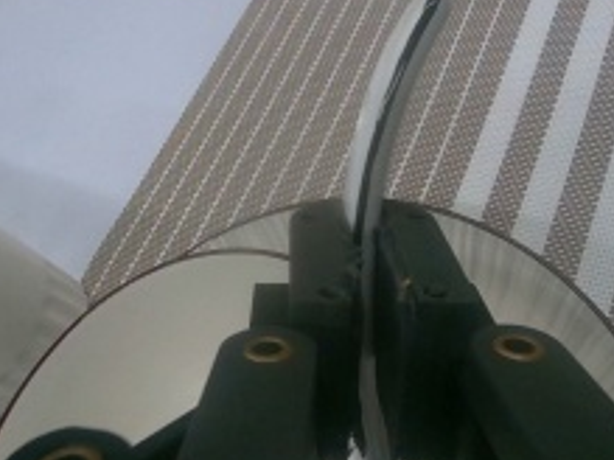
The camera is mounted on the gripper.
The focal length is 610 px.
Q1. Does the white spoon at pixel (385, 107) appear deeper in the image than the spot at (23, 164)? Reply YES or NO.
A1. NO

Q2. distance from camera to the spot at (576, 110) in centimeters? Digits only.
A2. 21.5

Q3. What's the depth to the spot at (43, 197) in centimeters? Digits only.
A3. 31.7

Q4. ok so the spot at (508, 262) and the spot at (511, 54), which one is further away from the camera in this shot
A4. spot at (511, 54)

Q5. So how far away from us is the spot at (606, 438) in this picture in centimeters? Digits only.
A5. 6.0

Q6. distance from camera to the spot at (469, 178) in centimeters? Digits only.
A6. 21.9

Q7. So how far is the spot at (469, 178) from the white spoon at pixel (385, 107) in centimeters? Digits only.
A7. 12.2

